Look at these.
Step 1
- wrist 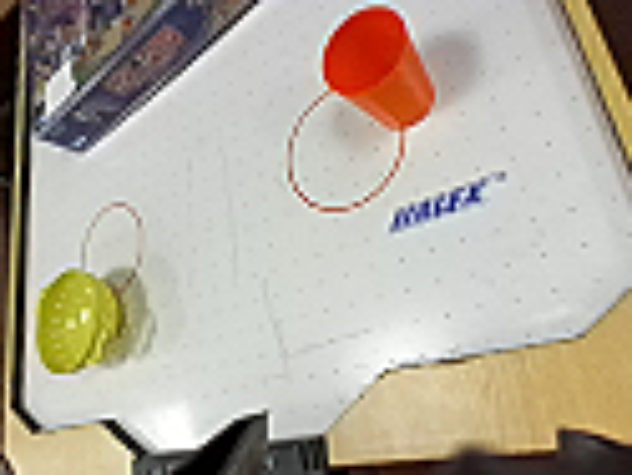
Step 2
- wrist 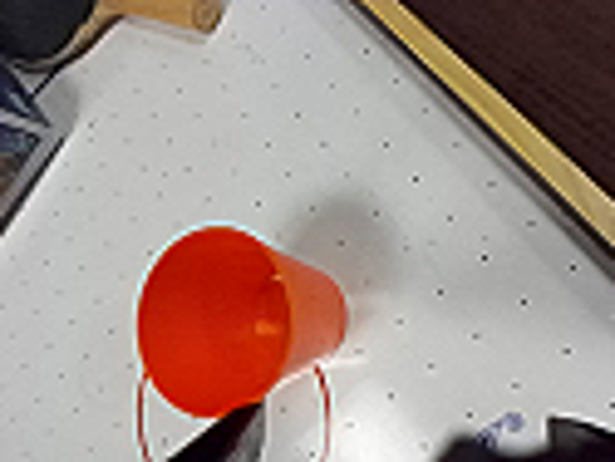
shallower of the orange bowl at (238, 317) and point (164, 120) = The orange bowl at (238, 317).
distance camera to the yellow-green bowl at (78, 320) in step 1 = 578 mm.
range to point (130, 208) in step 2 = 305 mm.
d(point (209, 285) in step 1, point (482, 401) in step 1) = 295 mm.
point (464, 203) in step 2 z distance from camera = 212 mm.
